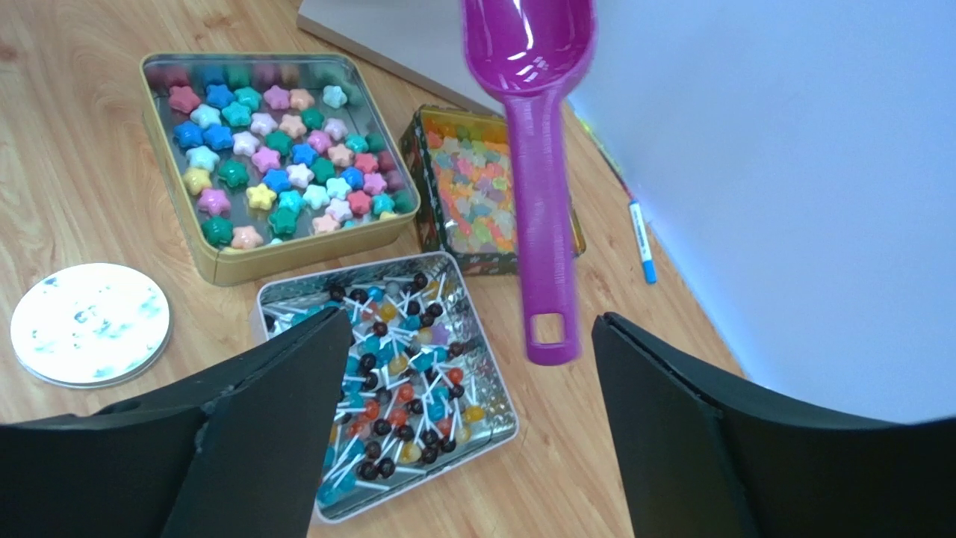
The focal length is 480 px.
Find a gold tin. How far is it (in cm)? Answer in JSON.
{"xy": [227, 266], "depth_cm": 35.1}
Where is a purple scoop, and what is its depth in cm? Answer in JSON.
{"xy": [529, 36], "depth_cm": 19.9}
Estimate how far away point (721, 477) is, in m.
0.074
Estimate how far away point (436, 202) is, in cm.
45.3
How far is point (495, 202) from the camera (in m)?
0.540
